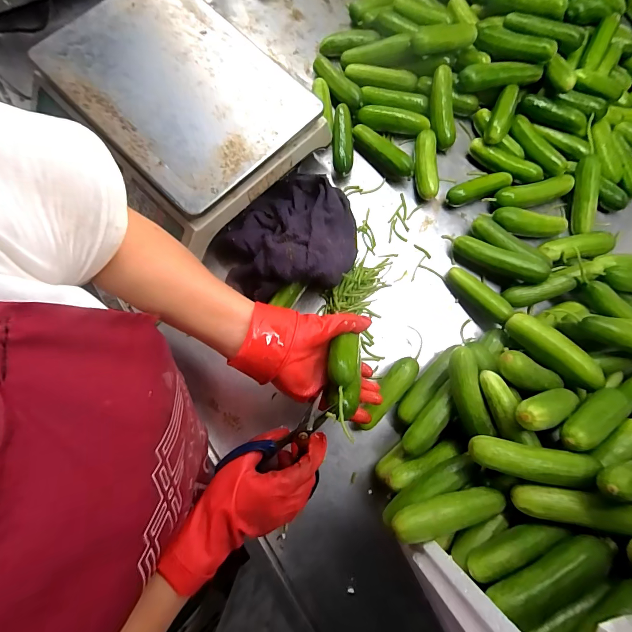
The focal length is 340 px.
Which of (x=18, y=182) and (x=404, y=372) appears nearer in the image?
(x=18, y=182)

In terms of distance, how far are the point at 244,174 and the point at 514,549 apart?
478 millimetres

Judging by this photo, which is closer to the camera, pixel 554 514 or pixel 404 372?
pixel 554 514

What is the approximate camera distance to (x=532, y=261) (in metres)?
0.46

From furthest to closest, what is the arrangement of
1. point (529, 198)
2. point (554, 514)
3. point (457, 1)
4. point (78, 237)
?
1. point (457, 1)
2. point (529, 198)
3. point (554, 514)
4. point (78, 237)

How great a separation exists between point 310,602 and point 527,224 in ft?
1.90

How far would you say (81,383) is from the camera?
195mm

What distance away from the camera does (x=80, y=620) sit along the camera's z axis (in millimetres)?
187

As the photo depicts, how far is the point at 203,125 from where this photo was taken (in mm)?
411

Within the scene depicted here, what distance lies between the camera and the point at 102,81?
1.386 ft

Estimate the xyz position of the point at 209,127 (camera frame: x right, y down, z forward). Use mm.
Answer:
(-131, -231, 411)

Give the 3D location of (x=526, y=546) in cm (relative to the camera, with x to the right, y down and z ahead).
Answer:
(19.2, 21.1, 30.7)

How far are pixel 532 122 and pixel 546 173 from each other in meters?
0.09

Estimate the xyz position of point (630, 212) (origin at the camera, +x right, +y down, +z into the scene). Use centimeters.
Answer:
(51.9, -17.1, 55.3)

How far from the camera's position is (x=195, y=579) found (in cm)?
30.6

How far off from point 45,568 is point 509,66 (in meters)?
0.76

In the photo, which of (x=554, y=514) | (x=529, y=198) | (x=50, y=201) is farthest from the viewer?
(x=529, y=198)

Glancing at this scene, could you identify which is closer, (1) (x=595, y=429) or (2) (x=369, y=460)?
(1) (x=595, y=429)

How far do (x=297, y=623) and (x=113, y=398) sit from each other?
333 mm

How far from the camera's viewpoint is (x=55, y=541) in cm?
17.0

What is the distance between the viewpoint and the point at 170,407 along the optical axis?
0.27 metres

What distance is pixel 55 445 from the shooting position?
179 mm

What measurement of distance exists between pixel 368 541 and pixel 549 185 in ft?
1.87
